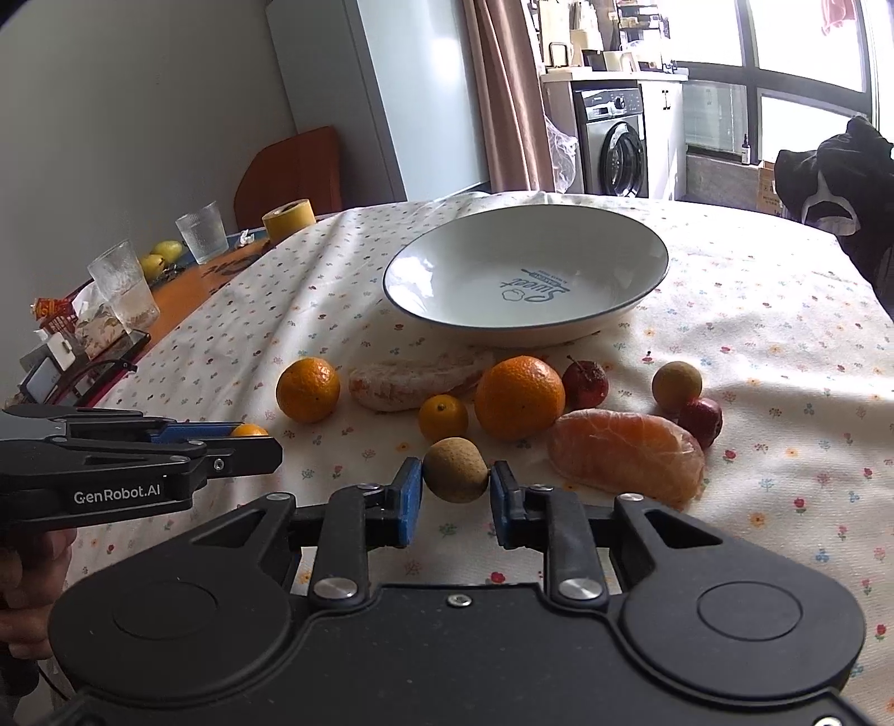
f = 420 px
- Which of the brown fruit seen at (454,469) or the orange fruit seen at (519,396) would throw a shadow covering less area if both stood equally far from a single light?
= the brown fruit
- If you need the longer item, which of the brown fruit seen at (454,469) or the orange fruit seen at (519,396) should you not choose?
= the brown fruit
